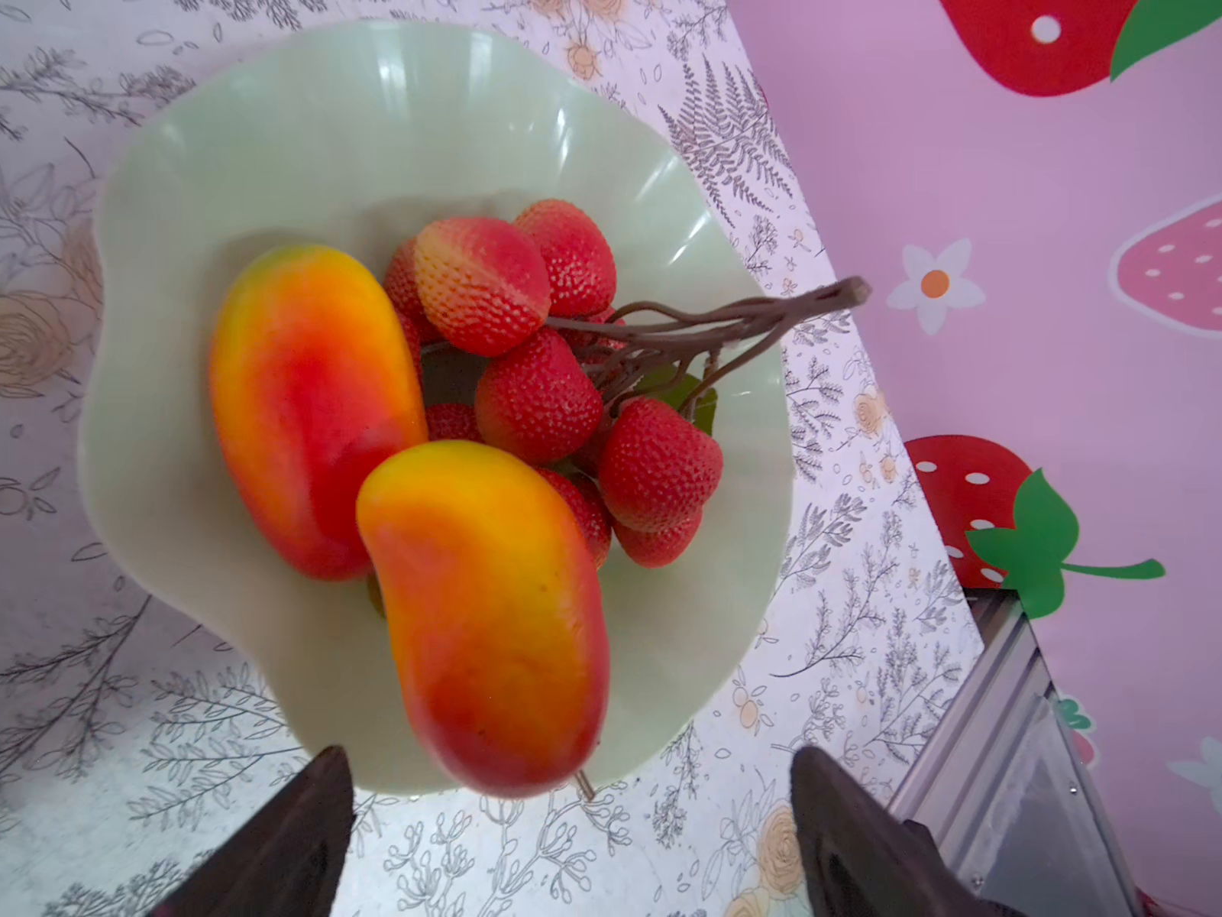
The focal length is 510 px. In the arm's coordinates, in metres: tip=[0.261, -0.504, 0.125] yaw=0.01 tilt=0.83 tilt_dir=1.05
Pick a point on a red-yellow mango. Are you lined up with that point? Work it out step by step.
Red-yellow mango: at (490, 619)
Where the gripper would land if lowered straight down: (541, 757)
Gap right in the image ≈ -0.013 m
Gap up in the image ≈ 0.025 m
Image right, in the arm's axes = (cos(yaw), sin(yaw)) = (cos(0.01), sin(0.01)) = (1.000, 0.010)
Image up, in the arm's axes = (-sin(yaw), cos(yaw)) = (-0.010, 1.000)
Move = gap right * image right + gap up * image up = -0.013 * (1.000, 0.010) + 0.025 * (-0.010, 1.000) = (-0.013, 0.025) m
Target = tip + move = (0.261, -0.504) + (-0.013, 0.025) = (0.248, -0.479) m
Distance to move = sqrt((-0.013)^2 + 0.025^2) = 0.028 m
Lined up (within 0.02 m)? 0.028 >= 0.02, so no
